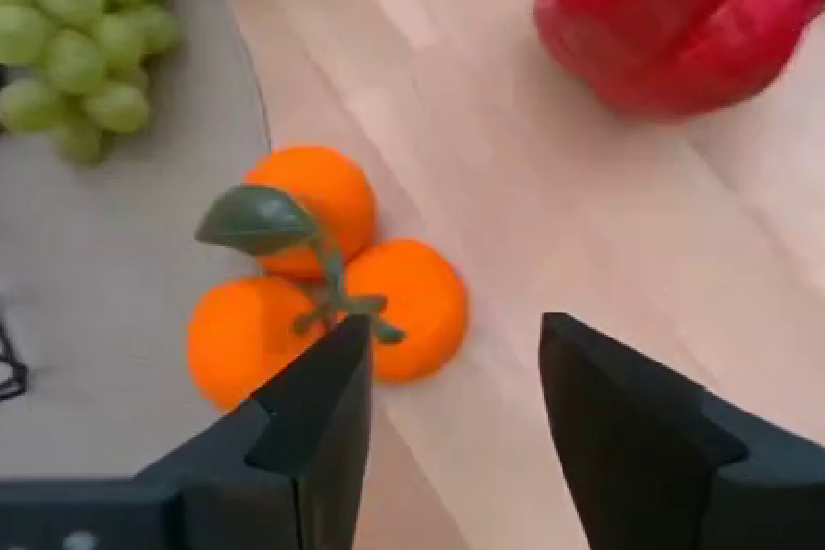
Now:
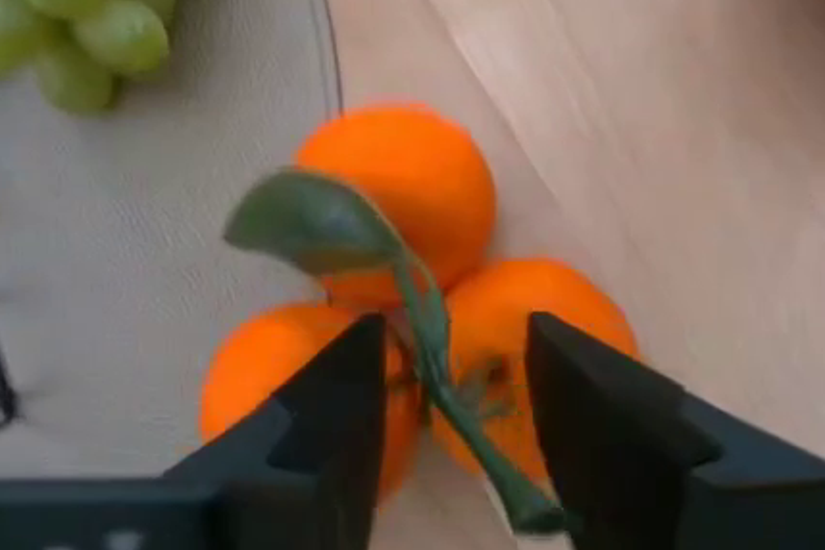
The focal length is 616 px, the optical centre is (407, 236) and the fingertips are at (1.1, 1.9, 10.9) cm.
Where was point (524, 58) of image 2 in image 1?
[393, 117]
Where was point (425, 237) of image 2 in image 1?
[332, 220]
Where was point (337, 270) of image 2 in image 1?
[273, 251]
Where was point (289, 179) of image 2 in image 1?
[242, 189]
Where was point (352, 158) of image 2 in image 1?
[282, 177]
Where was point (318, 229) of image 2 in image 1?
[264, 219]
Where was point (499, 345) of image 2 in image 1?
[384, 292]
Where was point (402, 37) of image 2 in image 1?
[310, 104]
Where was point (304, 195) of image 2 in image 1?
[255, 197]
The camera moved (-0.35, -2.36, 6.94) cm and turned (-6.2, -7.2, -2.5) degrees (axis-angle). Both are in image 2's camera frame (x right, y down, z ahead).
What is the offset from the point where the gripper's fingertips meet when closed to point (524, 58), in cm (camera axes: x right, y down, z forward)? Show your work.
In image 1: (393, 117)
Lens distortion: small
With the camera's turn undone = (393, 117) rotated by (6.2, 7.2, 2.5) degrees = (478, 46)
Parallax in x = 478 - 524 = -46 px
Pixels from centre = 478 - 407 = 71 px
Depth = (focal length · move right - pixels from centre · move ahead) / parallax = (616 · (-0.35) - 71 · 6.94) / (-46) = (-215.6 - 492.74) / (-46) = -708.34 / (-46) = 15.4 cm
Right of the camera = (x - centre x) · depth / focal length = (524 - 407) · 15.4 / 616 = 2.9 cm
Down from the camera = (y - centre y) · depth / focal length = (58 - 236) · 15.4 / 616 = -4.5 cm
From the fingertips = (right, down, depth) - fingertips = (2.9, -4.5, 15.4) - (1.1, 1.9, 10.9) = (1.8, -6.4, 4.5) cm
Between the fingers? no
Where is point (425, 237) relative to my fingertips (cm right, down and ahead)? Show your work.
In image 1: (332, 220)
Lens distortion: small
With the camera's turn undone = (332, 220) rotated by (6.2, 7.2, 2.5) degrees = (412, 152)
Parallax in y = 152 - 237 = -85 px
Pixels from centre = 152 - 236 = -84 px
Depth = (focal length · move down - pixels from centre · move ahead) / parallax = (616 · (-2.36) - (-84) · 6.94) / (-85) = (-1453.76 - (-582.96)) / (-85) = -870.8 / (-85) = 10.2 cm
Right of the camera = (x - centre x) · depth / focal length = (425 - 407) · 10.2 / 616 = 0.3 cm
Down from the camera = (y - centre y) · depth / focal length = (237 - 236) · 10.2 / 616 = 0.0 cm
From the fingertips = (right, down, depth) - fingertips = (0.3, 0.0, 10.2) - (1.1, 1.9, 10.9) = (-0.8, -1.9, -0.7) cm
Between the fingers? no
